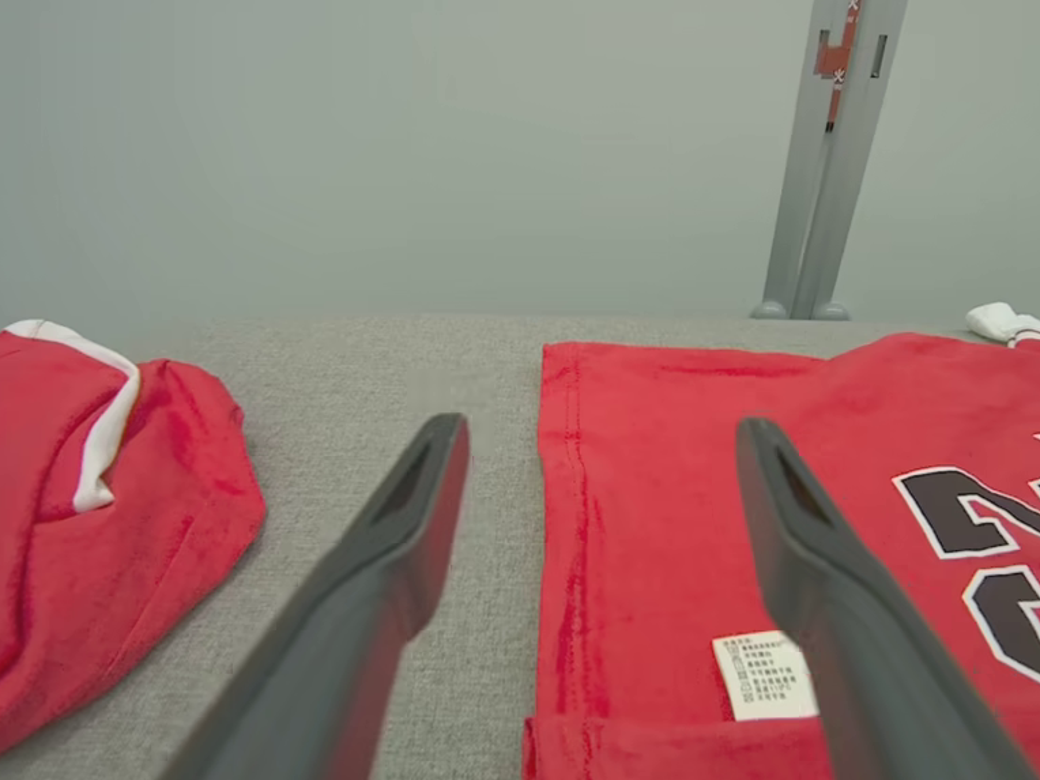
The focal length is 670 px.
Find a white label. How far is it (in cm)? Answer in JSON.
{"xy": [758, 674], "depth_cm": 19.8}
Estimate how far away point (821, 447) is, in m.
0.285
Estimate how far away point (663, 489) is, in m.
0.262
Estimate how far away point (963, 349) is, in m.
0.342
